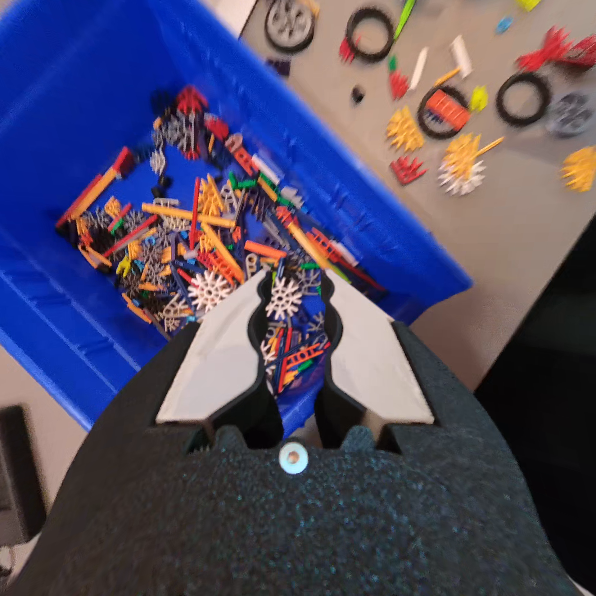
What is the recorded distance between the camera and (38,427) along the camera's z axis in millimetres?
250

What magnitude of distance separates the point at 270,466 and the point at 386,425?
30 millimetres

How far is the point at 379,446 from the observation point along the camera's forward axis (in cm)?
6.5

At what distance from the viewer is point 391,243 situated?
0.162m

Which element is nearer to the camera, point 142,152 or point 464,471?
point 464,471

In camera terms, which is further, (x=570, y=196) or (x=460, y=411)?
(x=570, y=196)

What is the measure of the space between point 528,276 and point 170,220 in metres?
0.335

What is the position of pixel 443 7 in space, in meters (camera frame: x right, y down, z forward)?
(0.130, -0.261, 0.225)

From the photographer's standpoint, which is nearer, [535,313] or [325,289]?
[325,289]

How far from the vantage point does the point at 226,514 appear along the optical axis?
0.044 m

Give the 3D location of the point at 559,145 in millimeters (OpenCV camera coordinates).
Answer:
(236, -138, 226)

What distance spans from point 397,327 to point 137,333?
0.709ft

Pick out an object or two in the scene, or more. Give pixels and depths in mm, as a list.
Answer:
- big blue bin (80,306): 192 mm

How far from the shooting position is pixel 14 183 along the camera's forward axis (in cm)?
18.9

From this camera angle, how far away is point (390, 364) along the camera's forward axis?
7.7 centimetres

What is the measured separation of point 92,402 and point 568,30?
0.477 m

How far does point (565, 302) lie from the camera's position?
23.5cm

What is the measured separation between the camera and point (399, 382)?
2.80 inches
